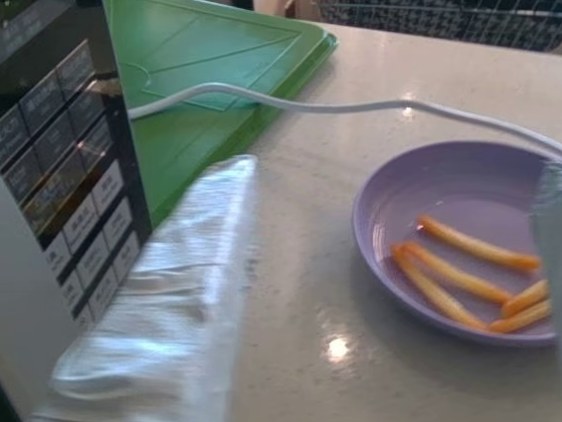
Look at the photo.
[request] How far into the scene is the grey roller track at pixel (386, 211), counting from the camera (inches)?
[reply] Not found
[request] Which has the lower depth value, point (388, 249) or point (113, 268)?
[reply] point (113, 268)
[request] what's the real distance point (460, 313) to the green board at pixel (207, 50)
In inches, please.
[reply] 14.8
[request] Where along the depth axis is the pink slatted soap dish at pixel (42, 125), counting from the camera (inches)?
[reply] Not in this picture
